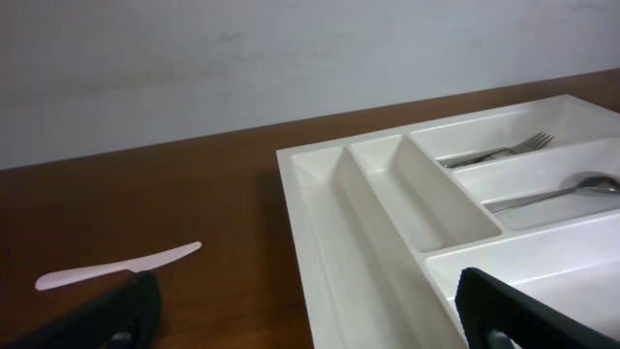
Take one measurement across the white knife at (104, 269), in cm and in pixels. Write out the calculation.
Actual size ≈ 17.1 cm
Edges: (34, 285), (194, 250)
Apparent size = sqrt((194 - 34)^2 + (285 - 250)^2) = 164 px
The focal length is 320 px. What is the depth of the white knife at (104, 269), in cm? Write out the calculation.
Depth = focal length * actual size / apparent size = 320 * 17.1 / 164 = 33.4 cm
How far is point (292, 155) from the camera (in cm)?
40.6
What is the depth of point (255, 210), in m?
0.40
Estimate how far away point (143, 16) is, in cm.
50.6
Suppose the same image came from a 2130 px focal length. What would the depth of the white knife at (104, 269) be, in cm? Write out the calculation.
Depth = focal length * actual size / apparent size = 2130 * 17.1 / 164 = 222.1 cm
